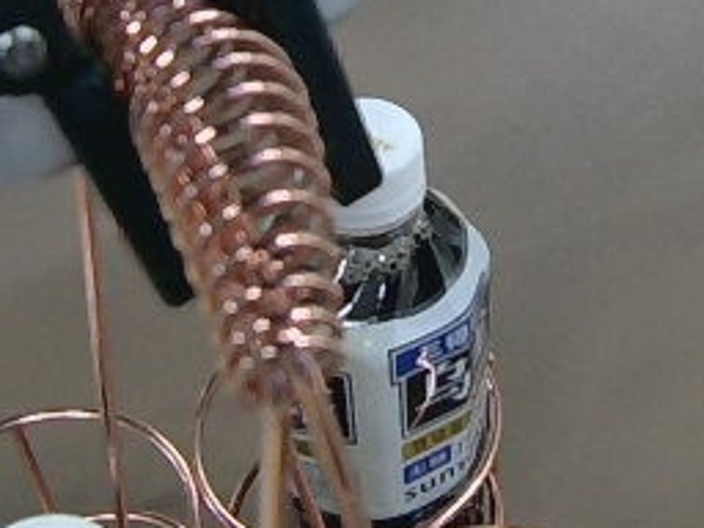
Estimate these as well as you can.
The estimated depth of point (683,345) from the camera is 49.6 cm.
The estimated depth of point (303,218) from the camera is 14.4 cm.
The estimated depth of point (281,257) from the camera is 14.3 cm.
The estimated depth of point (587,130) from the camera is 57.0 cm.
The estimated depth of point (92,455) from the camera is 50.4 cm.
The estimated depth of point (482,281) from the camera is 32.3 cm.
